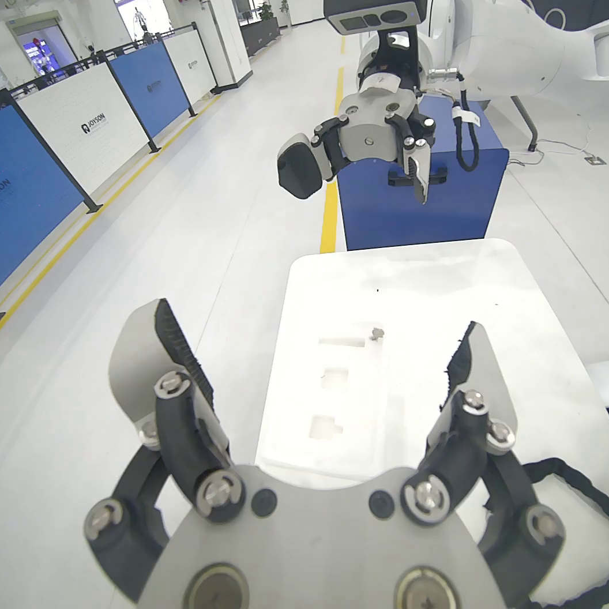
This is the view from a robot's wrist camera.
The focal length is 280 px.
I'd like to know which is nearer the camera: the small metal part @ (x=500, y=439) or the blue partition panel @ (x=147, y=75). small metal part
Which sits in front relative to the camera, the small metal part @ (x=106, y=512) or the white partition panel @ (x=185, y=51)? small metal part
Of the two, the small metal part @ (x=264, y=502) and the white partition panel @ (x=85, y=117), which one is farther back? white partition panel
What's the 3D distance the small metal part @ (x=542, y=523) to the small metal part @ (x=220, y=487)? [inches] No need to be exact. 3
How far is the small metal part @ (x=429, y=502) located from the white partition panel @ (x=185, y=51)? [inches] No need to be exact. 242
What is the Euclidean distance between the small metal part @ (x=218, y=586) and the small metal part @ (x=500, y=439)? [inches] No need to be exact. 3
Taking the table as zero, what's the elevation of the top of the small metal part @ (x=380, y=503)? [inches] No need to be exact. 17
